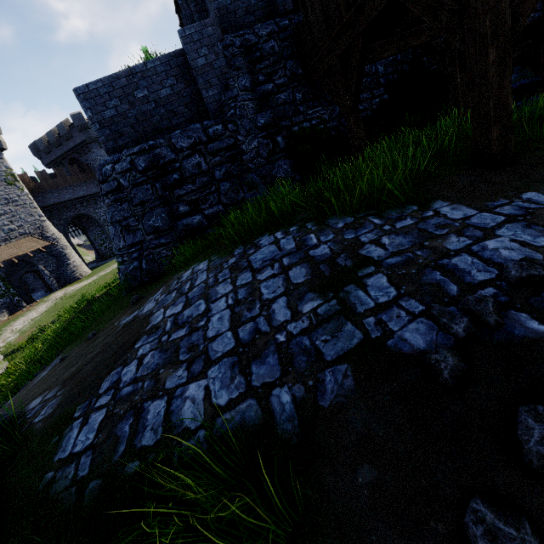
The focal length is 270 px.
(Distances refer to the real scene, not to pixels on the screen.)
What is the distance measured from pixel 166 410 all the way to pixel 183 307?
1.52 meters

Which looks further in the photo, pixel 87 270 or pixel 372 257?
pixel 87 270

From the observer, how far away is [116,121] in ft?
26.3

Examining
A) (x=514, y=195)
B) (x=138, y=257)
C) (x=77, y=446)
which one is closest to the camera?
(x=77, y=446)

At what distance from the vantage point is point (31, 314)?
71.5 ft

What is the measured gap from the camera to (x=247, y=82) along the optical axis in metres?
7.98

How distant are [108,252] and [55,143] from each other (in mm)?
15147

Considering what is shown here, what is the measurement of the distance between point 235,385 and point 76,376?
2562 millimetres

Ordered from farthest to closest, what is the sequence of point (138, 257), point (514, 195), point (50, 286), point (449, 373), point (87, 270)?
point (87, 270) > point (50, 286) > point (138, 257) > point (514, 195) > point (449, 373)

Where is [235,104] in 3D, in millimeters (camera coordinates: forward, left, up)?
(7953, 1081, 4909)

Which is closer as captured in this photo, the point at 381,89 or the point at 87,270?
the point at 381,89

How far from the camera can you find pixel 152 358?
9.25ft

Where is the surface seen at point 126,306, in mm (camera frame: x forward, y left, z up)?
(6277, 3364, -794)

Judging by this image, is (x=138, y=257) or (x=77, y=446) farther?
(x=138, y=257)

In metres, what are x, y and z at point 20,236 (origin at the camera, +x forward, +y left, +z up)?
(26.44, 24.41, 3.43)

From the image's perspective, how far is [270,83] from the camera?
8.26 metres

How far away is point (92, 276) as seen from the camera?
2844 centimetres

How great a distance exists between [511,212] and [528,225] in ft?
1.02

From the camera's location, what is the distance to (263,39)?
26.4 ft

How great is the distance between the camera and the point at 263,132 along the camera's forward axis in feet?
26.8

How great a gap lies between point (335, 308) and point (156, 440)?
5.62 feet

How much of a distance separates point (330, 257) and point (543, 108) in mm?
4782

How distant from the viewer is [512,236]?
2268 mm
